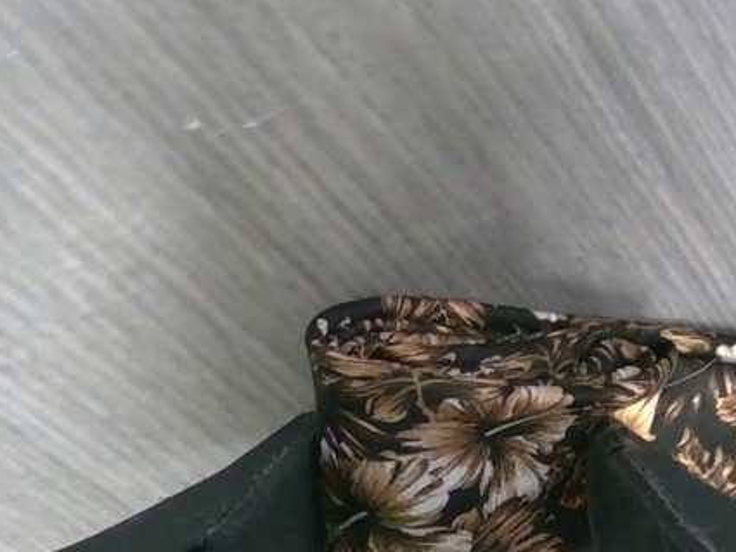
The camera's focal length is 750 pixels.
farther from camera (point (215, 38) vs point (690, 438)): point (690, 438)
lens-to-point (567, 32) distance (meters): 0.13
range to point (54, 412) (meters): 0.15
